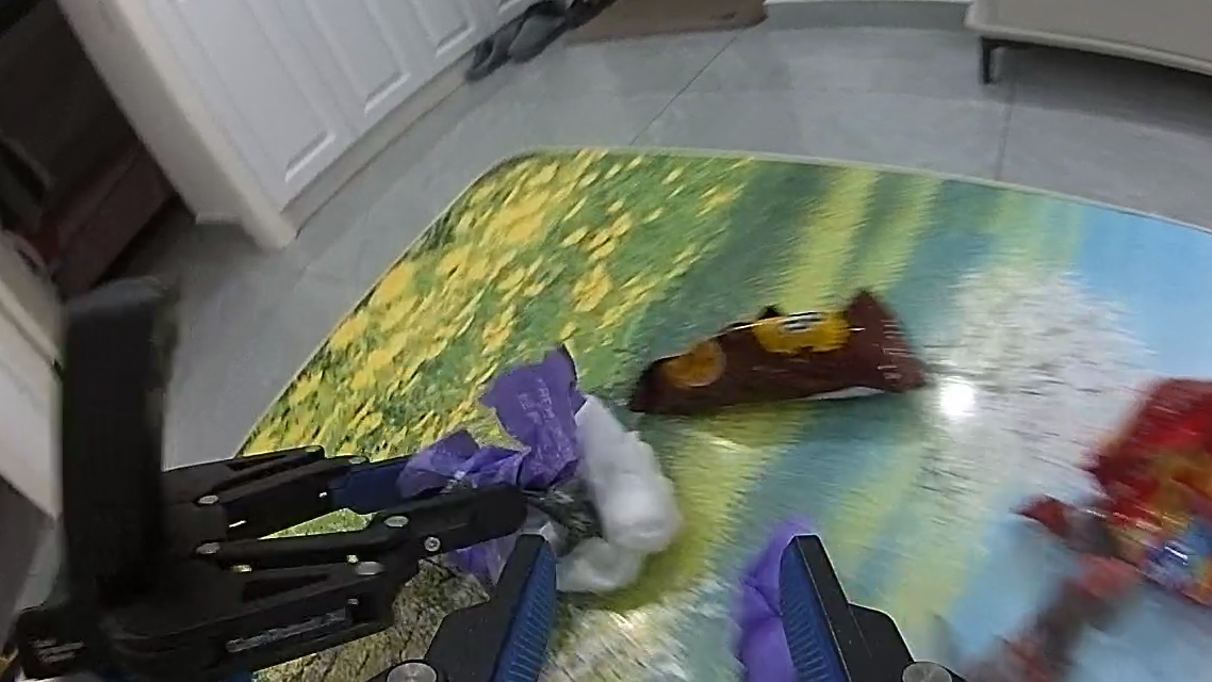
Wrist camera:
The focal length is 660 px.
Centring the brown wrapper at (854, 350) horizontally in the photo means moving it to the left.
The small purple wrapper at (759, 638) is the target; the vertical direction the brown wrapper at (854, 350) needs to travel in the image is down.
